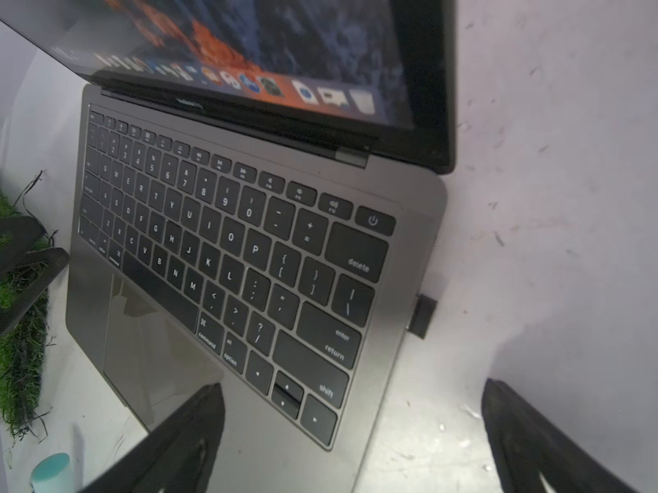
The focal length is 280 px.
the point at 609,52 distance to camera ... 7.5 centimeters.
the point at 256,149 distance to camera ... 14.0 centimeters.
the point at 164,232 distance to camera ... 18.7 centimeters.
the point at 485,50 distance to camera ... 9.2 centimeters.
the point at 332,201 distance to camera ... 11.8 centimeters.
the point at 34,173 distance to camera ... 34.6 centimeters.
